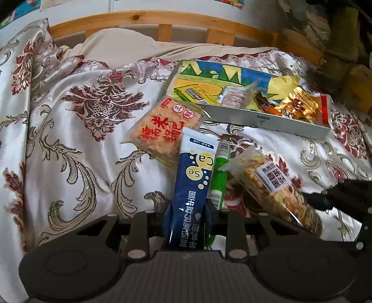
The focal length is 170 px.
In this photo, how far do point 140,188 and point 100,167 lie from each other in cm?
6.0

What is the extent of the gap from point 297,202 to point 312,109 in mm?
233

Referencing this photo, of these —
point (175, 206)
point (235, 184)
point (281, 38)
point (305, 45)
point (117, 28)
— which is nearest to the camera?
point (175, 206)

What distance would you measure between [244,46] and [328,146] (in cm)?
54.9

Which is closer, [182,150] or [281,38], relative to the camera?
[182,150]

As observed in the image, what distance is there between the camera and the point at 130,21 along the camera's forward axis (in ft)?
1.349

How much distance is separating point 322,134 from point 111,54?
55.8cm

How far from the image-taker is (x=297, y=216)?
14.2cm

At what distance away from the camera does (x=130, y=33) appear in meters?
0.404

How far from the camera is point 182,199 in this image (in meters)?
0.140

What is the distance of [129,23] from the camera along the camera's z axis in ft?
1.357

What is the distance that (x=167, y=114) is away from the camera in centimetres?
24.4

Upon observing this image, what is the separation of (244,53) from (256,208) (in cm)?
56.3

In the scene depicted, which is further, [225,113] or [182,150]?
[225,113]

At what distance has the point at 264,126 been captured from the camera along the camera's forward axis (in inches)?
11.17

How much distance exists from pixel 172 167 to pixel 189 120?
76 millimetres

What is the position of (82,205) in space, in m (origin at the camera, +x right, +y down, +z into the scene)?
(-0.103, 0.043, 0.142)

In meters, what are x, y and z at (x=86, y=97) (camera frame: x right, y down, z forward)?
(-0.186, -0.120, 0.264)

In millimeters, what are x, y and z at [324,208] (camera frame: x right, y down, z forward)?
(144, 49, 134)

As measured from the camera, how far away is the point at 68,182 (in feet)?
0.486

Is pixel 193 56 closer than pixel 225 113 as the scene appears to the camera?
No

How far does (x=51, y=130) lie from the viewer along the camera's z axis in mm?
182

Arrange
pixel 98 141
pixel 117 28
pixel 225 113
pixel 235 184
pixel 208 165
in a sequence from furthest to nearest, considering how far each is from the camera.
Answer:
1. pixel 117 28
2. pixel 225 113
3. pixel 98 141
4. pixel 235 184
5. pixel 208 165
